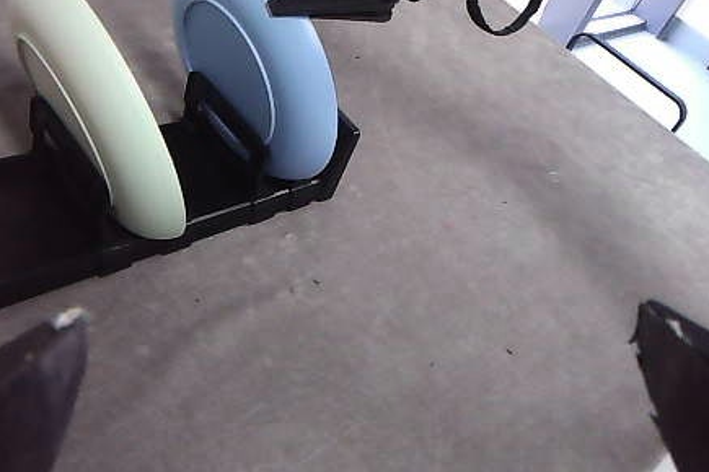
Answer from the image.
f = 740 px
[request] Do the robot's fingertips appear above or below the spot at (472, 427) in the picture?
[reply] above
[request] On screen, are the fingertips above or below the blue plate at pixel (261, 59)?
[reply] below
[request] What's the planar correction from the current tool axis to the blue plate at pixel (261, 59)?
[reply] left: 0.070 m, then down: 0.047 m
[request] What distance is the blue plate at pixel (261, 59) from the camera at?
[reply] 0.502 m
